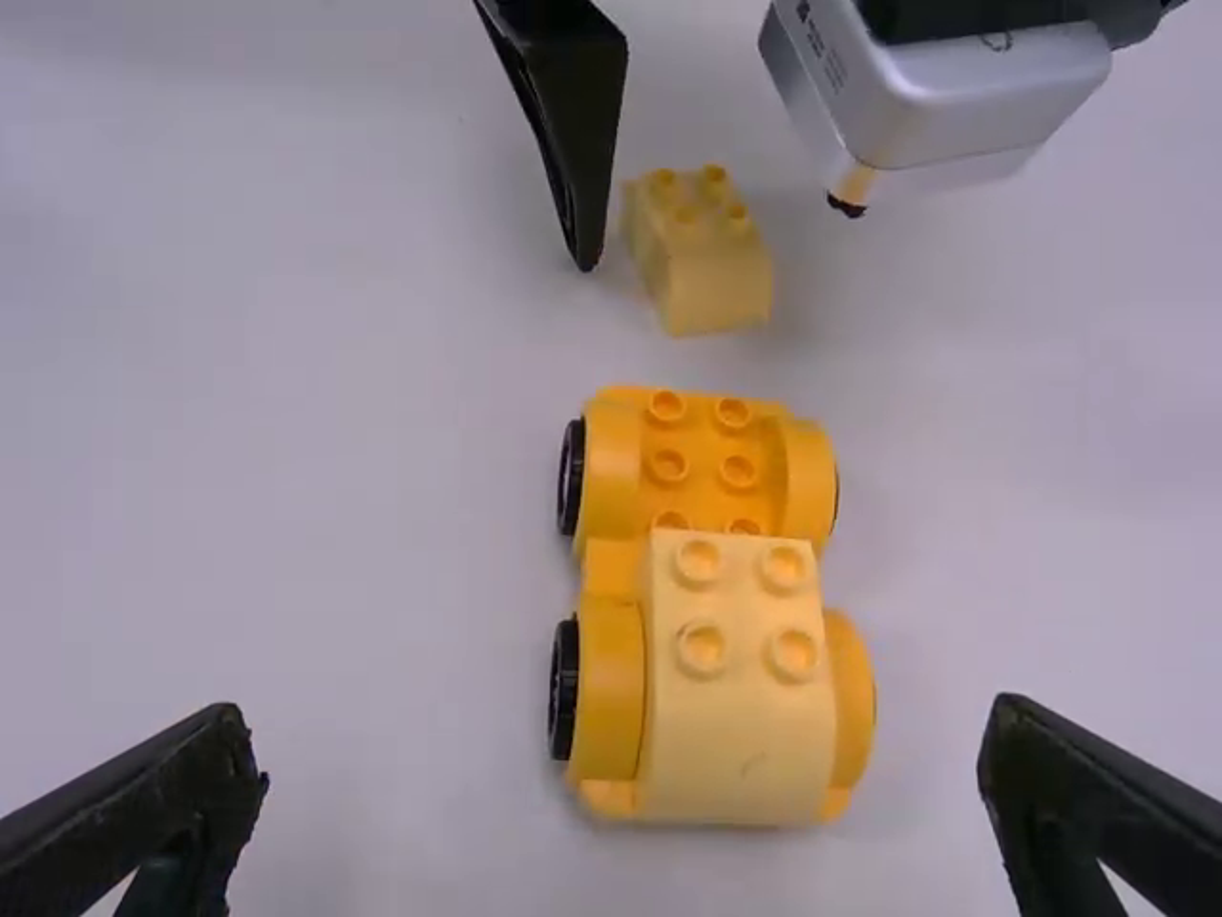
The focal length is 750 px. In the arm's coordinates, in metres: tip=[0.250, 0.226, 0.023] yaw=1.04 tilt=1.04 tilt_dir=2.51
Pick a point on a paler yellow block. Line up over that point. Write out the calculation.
Paler yellow block: at (736, 734)
Going straight down, the gripper lands at: (574, 805)
Gap right in the picture ≈ 0.025 m
Gap up in the picture ≈ 0.009 m
Picture right, in the arm's axes = (cos(yaw), sin(yaw)) = (cos(1.04), sin(1.04)) = (0.506, 0.862)
Picture up, in the arm's axes = (-sin(yaw), cos(yaw)) = (-0.862, 0.506)
Move = gap right × picture right + gap up × picture up = 0.025 × (0.506, 0.862) + 0.009 × (-0.862, 0.506) = (0.005, 0.026) m
Target = tip + move = (0.250, 0.226) + (0.005, 0.026) = (0.255, 0.252) m
Distance to move = √(0.005² + 0.026²) = 0.026 m
Lined up before the move (within 0.02 m)? 0.026 ≥ 0.02, so no
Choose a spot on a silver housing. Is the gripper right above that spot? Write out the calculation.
Silver housing: at (936, 98)
Going straight down, the gripper lands at: (574, 805)
Gap right in the picture ≈ 0.041 m
Gap up in the picture ≈ 0.084 m
Picture right, in the arm's axes = (cos(yaw), sin(yaw)) = (cos(1.04), sin(1.04)) = (0.506, 0.862)
Picture up, in the arm's axes = (-sin(yaw), cos(yaw)) = (-0.862, 0.506)
Move = gap right × picture right + gap up × picture up = 0.041 × (0.506, 0.862) + 0.084 × (-0.862, 0.506) = (-0.052, 0.078) m
Target = tip + move = (0.250, 0.226) + (-0.052, 0.078) = (0.198, 0.304) m
Distance to move = √((-0.052)² + 0.078²) = 0.094 m
Lined up (within 0.02 m)? 0.094 ≥ 0.02, so no
